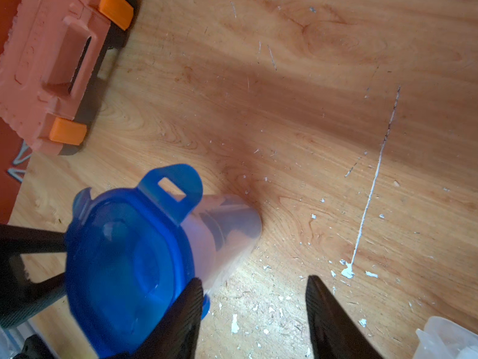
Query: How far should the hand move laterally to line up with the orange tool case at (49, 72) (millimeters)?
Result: Just about 302 mm to the left.
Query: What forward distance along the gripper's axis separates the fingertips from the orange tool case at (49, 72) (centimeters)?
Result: Approximately 26.0 cm.
